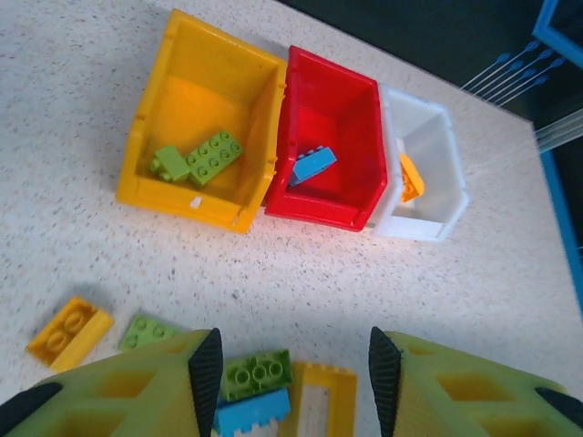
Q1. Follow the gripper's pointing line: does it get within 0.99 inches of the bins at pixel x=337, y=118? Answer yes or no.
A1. No

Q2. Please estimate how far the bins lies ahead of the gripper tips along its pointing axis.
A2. 16.5 inches

